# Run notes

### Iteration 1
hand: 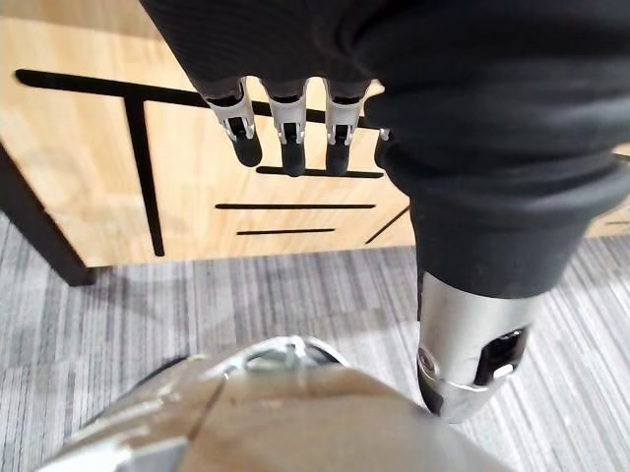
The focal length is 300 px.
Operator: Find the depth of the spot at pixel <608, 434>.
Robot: Roughly 36.6 inches.
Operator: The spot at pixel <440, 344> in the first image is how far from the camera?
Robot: Approximately 3.3 inches.

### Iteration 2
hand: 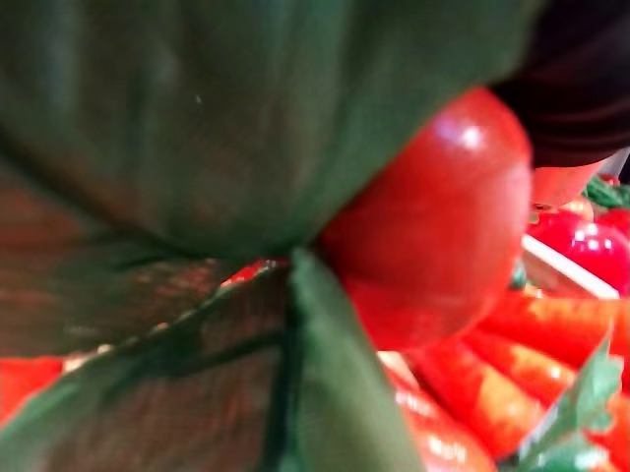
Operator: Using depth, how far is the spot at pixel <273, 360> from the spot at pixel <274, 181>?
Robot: 1.6 inches
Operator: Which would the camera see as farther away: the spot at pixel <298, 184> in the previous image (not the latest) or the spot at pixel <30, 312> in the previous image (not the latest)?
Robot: The spot at pixel <30, 312> in the previous image (not the latest) is farther.
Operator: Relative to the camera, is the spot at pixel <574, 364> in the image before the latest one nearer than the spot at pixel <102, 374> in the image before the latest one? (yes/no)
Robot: No
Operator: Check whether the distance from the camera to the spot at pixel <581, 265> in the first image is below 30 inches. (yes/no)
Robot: No
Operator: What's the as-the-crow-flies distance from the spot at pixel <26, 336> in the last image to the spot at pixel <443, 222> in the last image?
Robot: That's roughly 4.1 inches.
